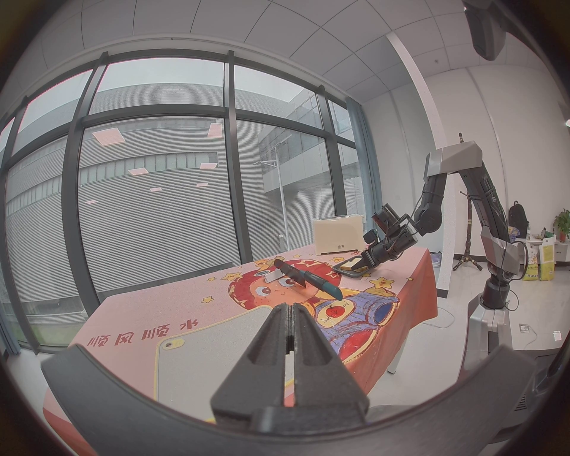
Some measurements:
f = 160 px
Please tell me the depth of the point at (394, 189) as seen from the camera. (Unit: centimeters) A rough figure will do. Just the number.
215

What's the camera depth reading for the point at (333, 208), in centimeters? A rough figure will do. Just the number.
211

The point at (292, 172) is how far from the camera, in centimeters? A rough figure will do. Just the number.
169

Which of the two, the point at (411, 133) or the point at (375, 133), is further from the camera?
point at (375, 133)

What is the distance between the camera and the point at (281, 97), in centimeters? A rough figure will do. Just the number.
159

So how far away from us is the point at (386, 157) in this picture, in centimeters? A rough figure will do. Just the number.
215

